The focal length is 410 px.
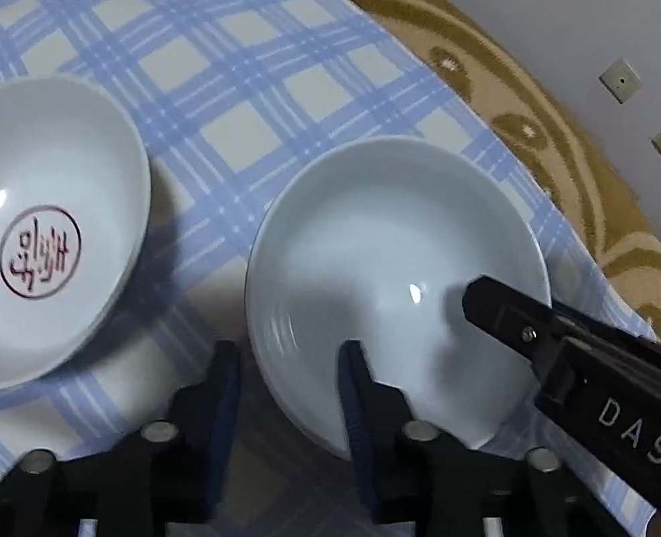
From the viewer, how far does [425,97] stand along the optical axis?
0.750 feet

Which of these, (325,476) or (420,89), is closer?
(325,476)

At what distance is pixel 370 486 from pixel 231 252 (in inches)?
4.66

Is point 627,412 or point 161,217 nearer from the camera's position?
point 627,412

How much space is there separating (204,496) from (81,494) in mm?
25

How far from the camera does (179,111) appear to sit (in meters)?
0.176

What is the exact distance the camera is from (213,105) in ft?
0.592

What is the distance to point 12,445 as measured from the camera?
0.106 m

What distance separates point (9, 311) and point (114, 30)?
158mm

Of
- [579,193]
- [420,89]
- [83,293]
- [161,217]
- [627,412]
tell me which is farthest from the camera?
[579,193]

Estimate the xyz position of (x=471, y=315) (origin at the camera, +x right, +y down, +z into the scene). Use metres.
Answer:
(0.054, 0.018, 0.151)

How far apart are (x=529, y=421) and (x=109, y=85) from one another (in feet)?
0.884

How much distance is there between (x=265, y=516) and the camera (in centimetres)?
12.7

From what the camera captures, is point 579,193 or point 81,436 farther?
point 579,193

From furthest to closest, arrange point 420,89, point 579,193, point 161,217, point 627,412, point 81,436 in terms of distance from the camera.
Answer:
point 579,193
point 420,89
point 161,217
point 81,436
point 627,412

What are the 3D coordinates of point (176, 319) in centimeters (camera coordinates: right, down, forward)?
(-6.0, 2.0, 15.4)

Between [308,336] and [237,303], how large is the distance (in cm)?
3.5

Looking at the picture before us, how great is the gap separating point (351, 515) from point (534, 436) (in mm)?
106

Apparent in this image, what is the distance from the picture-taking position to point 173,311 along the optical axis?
0.508ft

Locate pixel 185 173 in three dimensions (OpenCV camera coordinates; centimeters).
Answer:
(-6.3, -4.1, 16.9)

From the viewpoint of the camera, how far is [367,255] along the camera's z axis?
0.167m

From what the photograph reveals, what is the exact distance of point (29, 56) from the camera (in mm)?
161

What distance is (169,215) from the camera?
0.164 m
